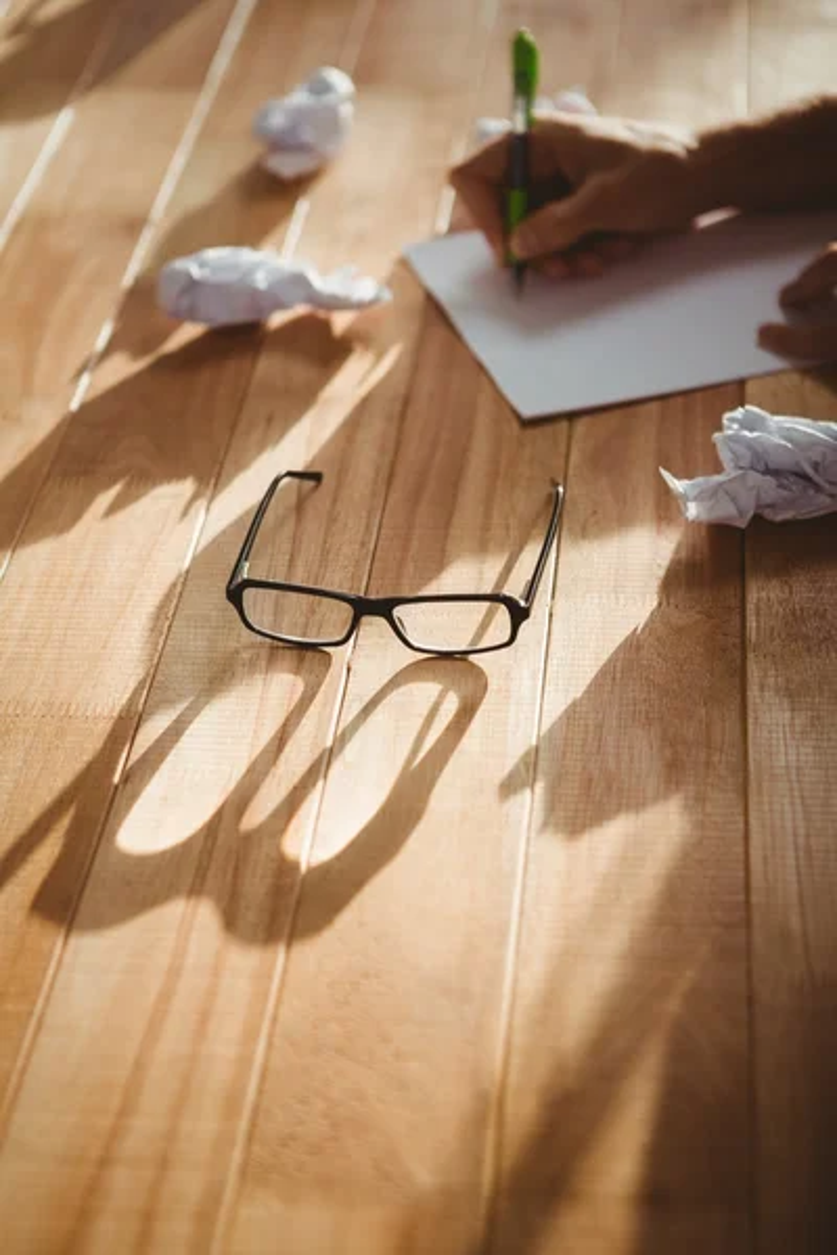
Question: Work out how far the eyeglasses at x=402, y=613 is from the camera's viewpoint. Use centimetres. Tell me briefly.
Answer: The depth is 98.2 centimetres.

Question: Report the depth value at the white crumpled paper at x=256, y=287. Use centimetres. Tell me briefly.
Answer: Estimated at 114.8 centimetres.

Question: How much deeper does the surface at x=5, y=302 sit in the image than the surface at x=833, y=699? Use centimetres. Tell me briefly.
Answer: The surface at x=5, y=302 is farther by 26.8 centimetres.

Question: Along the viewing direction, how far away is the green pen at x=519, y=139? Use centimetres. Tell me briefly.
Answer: It's about 114.5 centimetres away.

